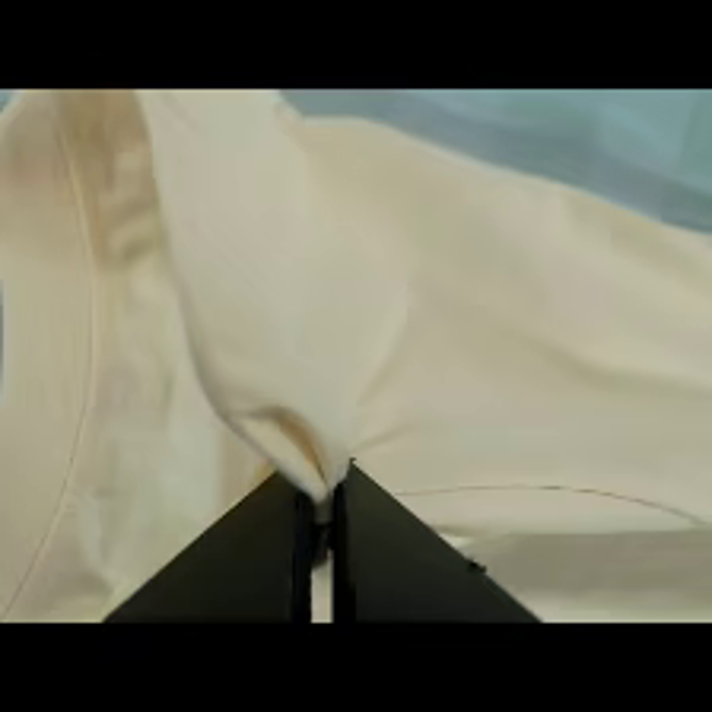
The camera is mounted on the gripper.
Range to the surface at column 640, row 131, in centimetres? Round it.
The depth is 27 cm.
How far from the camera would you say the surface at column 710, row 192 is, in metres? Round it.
Around 0.29 m.
